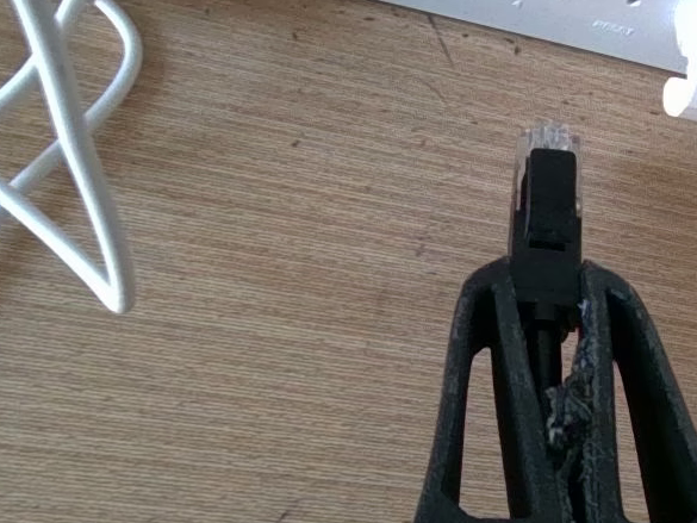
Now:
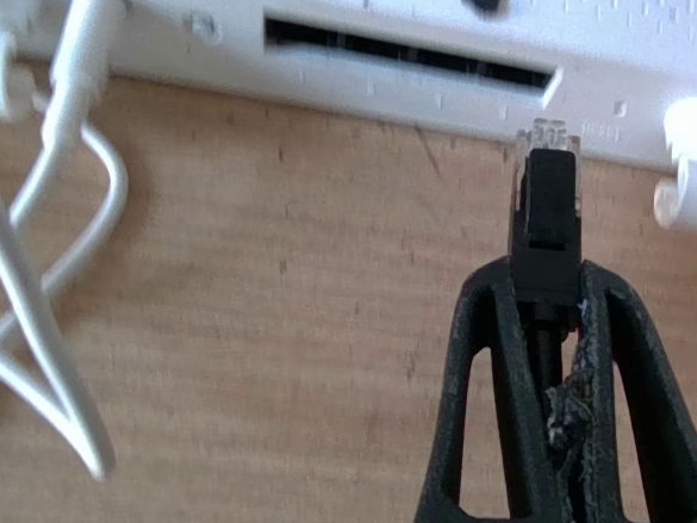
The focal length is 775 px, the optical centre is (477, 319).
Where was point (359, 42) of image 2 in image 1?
out of view
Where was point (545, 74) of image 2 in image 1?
out of view
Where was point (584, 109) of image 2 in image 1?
[597, 5]
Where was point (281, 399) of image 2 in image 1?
[292, 269]
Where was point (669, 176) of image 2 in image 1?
[678, 75]
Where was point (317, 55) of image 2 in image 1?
out of view
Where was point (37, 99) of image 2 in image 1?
out of view
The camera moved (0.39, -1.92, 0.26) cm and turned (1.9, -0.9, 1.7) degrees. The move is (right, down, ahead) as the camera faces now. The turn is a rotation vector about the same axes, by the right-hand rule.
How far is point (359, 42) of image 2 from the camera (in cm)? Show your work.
Match in image 1: out of view, so can't triangulate
Estimated depth ≈ 15.4 cm
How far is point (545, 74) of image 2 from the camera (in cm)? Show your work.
Match in image 1: out of view, so can't triangulate
Estimated depth ≈ 16.1 cm
